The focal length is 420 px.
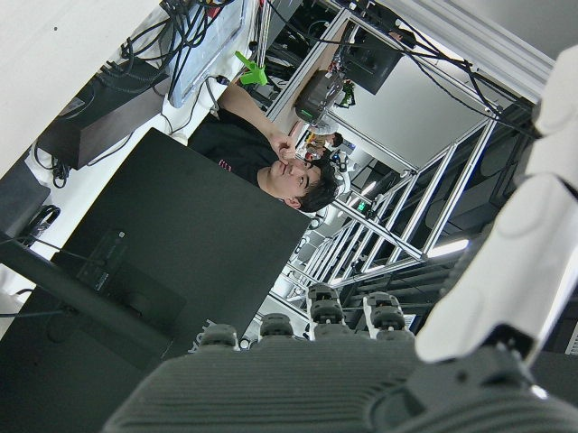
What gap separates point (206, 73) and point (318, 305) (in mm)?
899

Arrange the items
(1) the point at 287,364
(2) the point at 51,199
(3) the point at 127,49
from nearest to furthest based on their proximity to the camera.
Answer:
(1) the point at 287,364 < (3) the point at 127,49 < (2) the point at 51,199

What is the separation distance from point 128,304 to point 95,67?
0.335 meters

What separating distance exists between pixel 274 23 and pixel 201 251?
3.108 ft

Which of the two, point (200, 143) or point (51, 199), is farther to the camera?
point (200, 143)

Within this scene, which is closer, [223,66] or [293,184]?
[223,66]

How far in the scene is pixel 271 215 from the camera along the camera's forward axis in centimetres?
66.0

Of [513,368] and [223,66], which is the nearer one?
[513,368]

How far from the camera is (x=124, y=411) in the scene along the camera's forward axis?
89 millimetres

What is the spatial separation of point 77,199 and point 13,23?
50.2 centimetres

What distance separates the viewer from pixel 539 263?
76mm

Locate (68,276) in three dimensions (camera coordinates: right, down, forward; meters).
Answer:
(-0.294, 0.075, 0.554)

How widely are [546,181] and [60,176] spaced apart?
75.7 cm

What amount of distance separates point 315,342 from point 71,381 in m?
0.638

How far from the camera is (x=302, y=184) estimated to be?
4.762ft

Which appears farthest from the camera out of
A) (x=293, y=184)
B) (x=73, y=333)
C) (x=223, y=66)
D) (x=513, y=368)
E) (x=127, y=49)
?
(x=293, y=184)

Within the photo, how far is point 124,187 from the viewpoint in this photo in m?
0.673

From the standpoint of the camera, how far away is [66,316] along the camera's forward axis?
0.630 metres

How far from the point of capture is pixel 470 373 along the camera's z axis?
0.253ft

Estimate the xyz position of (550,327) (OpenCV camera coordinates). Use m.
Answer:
(0.051, 0.021, 0.081)

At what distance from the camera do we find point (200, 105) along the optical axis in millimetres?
1165

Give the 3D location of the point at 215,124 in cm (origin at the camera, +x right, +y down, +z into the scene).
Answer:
(-27.0, -34.3, 151.5)

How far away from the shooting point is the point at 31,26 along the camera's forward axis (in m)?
0.390
